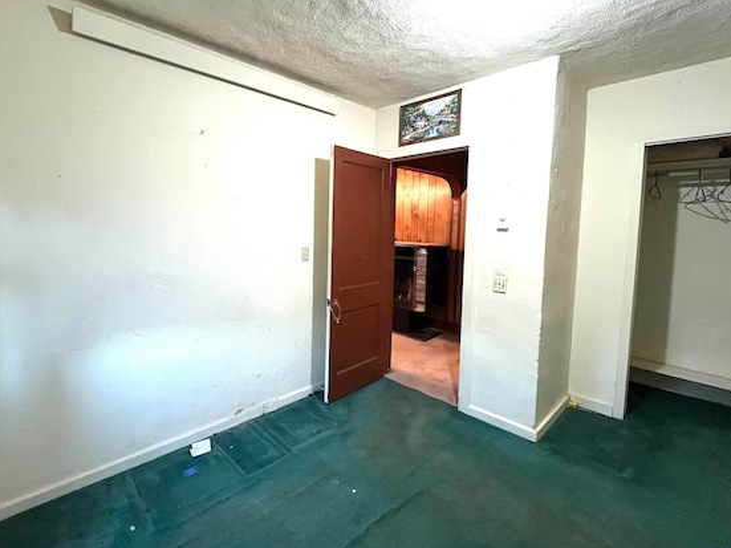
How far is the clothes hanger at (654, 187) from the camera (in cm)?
309.0
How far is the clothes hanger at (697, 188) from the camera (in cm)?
288.9
